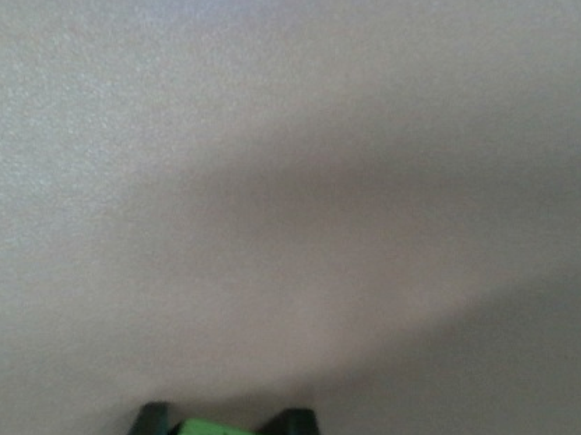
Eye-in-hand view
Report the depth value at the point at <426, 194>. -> 5.8 in
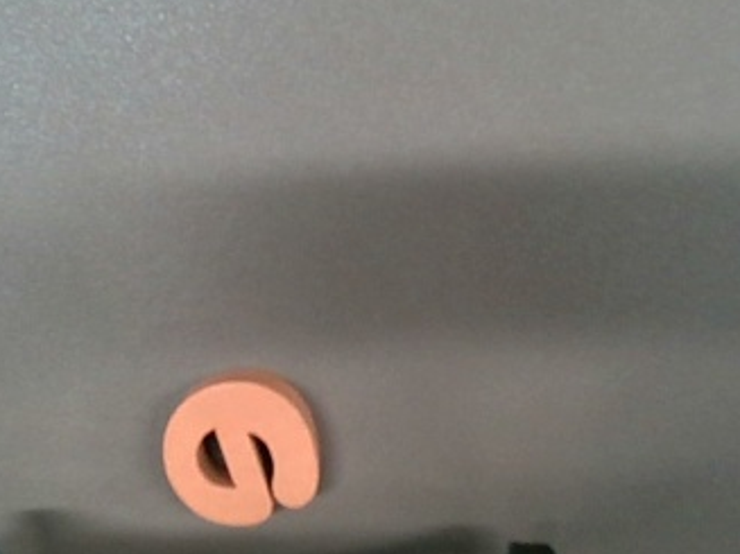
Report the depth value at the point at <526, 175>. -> 5.8 in
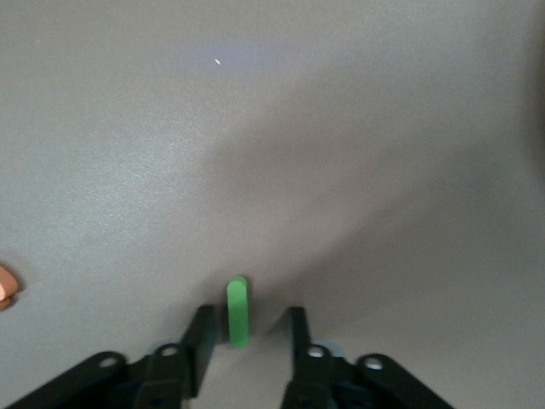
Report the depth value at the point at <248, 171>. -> 5.8 in
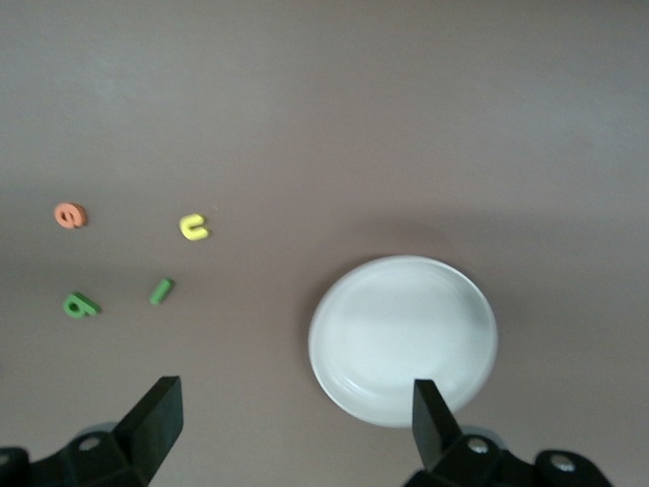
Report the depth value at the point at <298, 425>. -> 18.4 in
